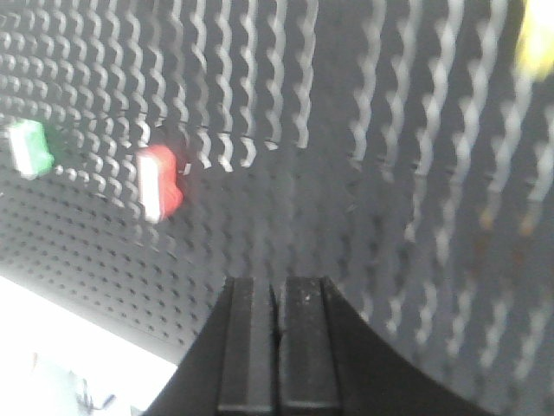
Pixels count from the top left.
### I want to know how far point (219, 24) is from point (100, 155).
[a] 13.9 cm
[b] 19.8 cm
[a]

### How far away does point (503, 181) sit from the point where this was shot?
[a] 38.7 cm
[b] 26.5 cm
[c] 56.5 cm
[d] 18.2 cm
[d]

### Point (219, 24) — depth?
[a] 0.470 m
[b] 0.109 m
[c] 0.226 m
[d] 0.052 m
[c]

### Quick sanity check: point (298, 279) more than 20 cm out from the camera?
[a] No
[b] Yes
[a]

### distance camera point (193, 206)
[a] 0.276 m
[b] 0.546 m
[a]

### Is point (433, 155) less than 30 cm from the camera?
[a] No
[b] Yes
[b]

